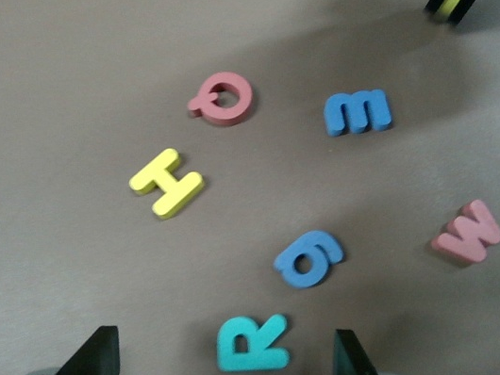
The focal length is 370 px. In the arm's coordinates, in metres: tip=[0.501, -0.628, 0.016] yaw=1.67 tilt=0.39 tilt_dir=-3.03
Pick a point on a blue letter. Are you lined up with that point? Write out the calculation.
Blue letter: pixel (342, 106)
Spot straight below the gripper: (229, 345)
Gap right in the picture ≈ 0.068 m
Gap up in the picture ≈ 0.133 m
Picture right, in the arm's axes = (cos(yaw), sin(yaw)) = (cos(1.67), sin(1.67)) = (-0.099, 0.995)
Picture up, in the arm's axes = (-sin(yaw), cos(yaw)) = (-0.995, -0.099)
Move = gap right × picture right + gap up × picture up = 0.068 × (-0.099, 0.995) + 0.133 × (-0.995, -0.099) = (-0.139, 0.054) m
Target = tip + move = (0.501, -0.628) + (-0.139, 0.054) = (0.362, -0.574) m
Distance to move = √((-0.139)² + 0.054²) = 0.149 m
Lined up (within 0.02 m)? 0.149 ≥ 0.02, so no
